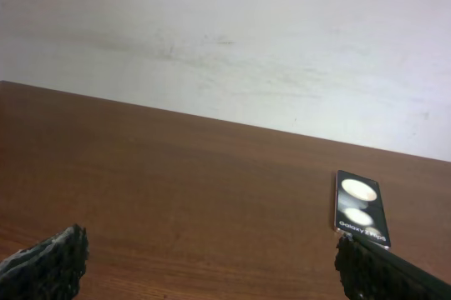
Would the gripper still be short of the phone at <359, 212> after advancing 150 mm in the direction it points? Yes.
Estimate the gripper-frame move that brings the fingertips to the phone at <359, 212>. Right 208 mm; down 184 mm; forward 245 mm.
